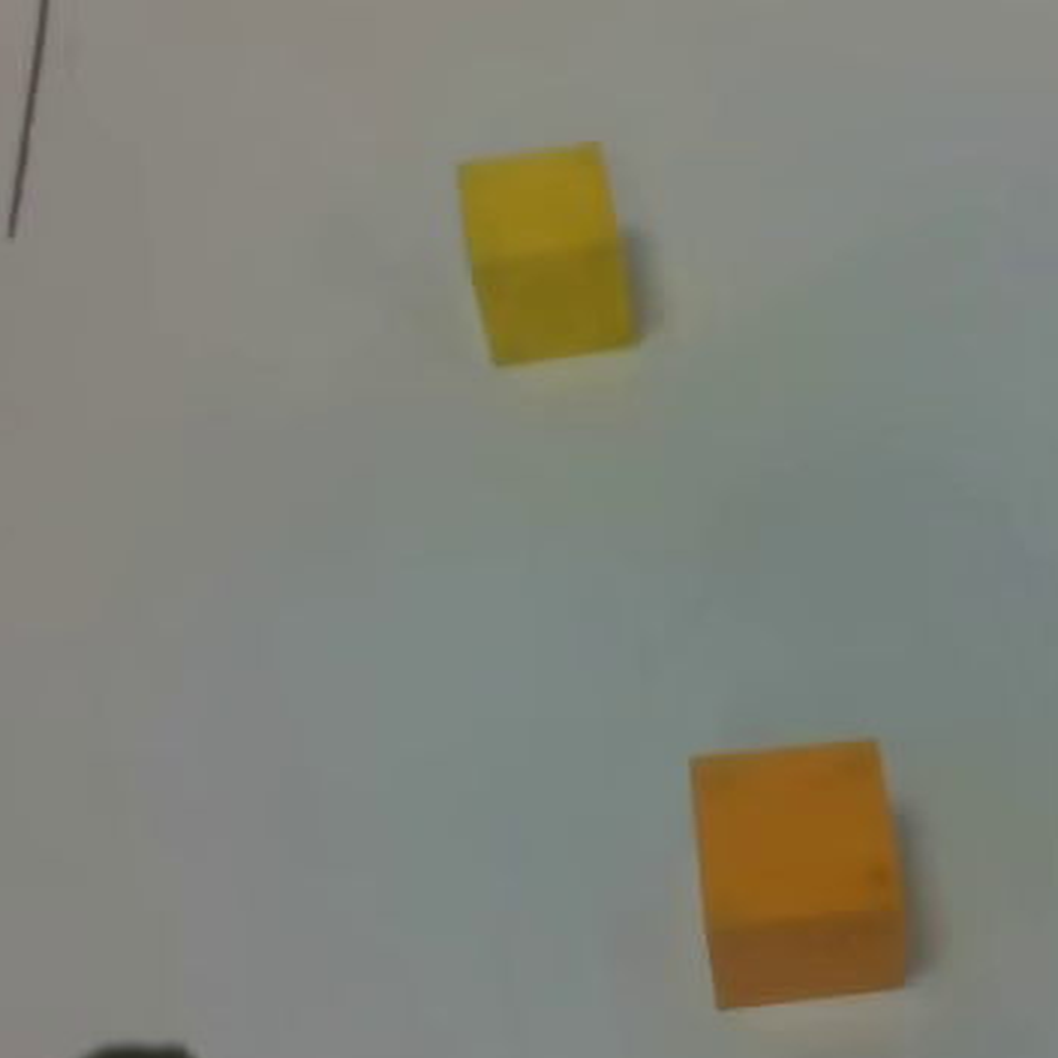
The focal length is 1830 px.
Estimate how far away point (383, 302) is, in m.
0.515
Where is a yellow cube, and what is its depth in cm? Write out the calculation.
Location: (545, 250)
Edge pixels: (531, 154), (565, 355)
Size in the image = √((565 - 531)² + (355 - 154)²) = 204 px
Physical size ≈ 5.3 cm
Depth = focal length · physical size / size in the image = 1830 · 5.3 / 204 = 47.5 cm
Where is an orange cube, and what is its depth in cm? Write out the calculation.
Location: (801, 870)
Edge pixels: (787, 749), (814, 1000)
Size in the image = √((814 - 787)² + (1000 - 749)²) = 252 px
Physical size ≈ 5.2 cm
Depth = focal length · physical size / size in the image = 1830 · 5.2 / 252 = 37.8 cm
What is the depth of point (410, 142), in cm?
55.8
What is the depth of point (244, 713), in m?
0.427
